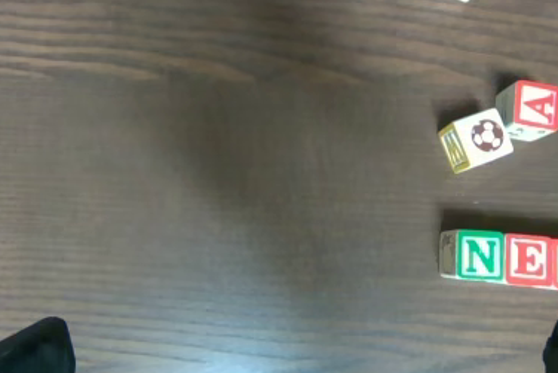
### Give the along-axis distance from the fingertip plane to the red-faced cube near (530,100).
22.5 centimeters.

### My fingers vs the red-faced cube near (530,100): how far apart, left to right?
14.4 centimeters to the right.

